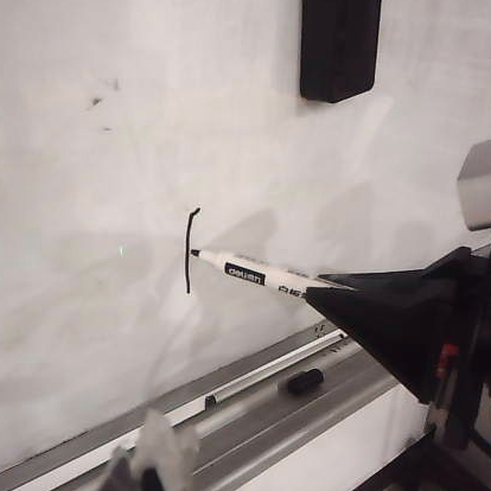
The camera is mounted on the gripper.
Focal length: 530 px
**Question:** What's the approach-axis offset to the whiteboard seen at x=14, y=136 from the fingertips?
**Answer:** 108 mm

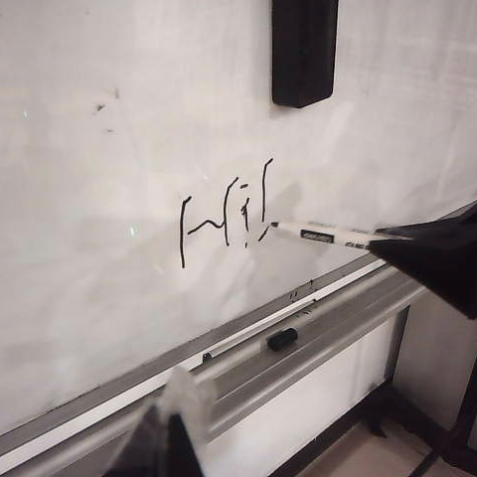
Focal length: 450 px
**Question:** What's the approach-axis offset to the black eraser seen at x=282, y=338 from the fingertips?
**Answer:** 236 mm

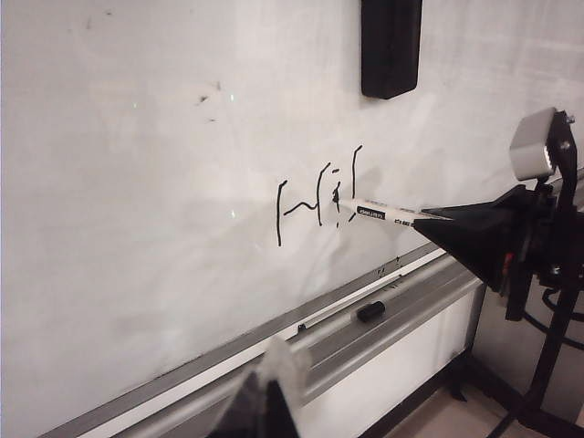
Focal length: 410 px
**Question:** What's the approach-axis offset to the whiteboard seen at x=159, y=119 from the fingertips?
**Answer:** 113 mm

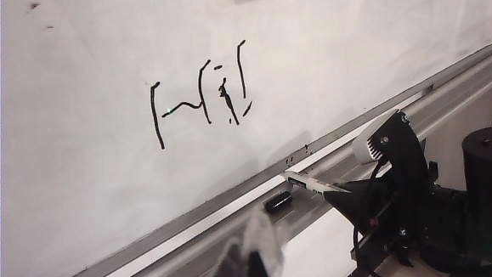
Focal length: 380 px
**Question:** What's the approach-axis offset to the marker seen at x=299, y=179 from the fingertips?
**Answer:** 231 mm

